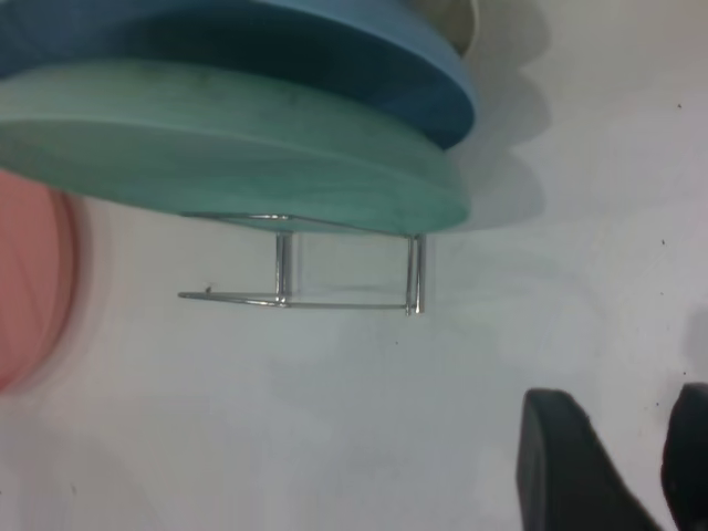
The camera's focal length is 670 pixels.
### Estimate the real-world distance between the rack near (x=416, y=274) and the surface at (x=684, y=74). In centimetres, please. Round it. Just the number.
15

### Report the depth value at the surface at (x=684, y=74). In centimetres, please. Round it. Just the number.
30

### I want the one farther from the camera, the surface at (x=519, y=340) or the surface at (x=145, y=238).
surface at (x=145, y=238)

### Looking at this photo, what's the depth of the rack near (x=416, y=274)? In centimetres, please. Round it. Just the number.
36

### If I drew a straight line from the surface at (x=148, y=329) to the surface at (x=145, y=238), how long would it be? In centimetres, please. Round it. Just the number.
6

